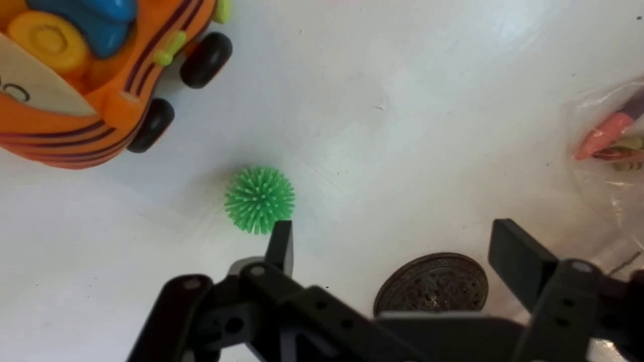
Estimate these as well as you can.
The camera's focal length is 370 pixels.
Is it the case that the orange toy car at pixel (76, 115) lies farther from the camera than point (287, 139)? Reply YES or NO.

NO.

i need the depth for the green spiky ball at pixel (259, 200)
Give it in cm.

~18.7 centimetres.

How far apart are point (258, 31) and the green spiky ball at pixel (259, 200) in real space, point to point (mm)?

~83 millimetres.

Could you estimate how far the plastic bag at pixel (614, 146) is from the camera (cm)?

~24.6 centimetres.

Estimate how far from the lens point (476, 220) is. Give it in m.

~0.261 metres.

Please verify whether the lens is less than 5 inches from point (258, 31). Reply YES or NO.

NO.

